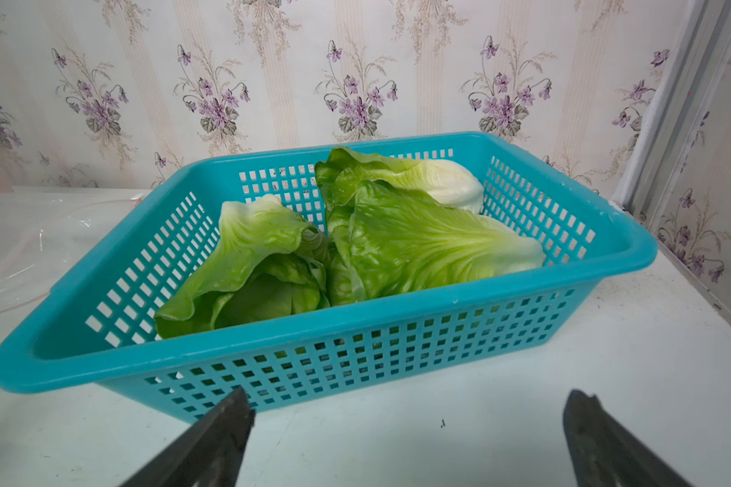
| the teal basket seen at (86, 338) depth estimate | 17 cm |
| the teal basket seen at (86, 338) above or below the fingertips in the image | above |
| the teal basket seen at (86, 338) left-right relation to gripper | left |
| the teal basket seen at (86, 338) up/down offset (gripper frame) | 4 cm down |
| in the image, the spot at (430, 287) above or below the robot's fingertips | above |
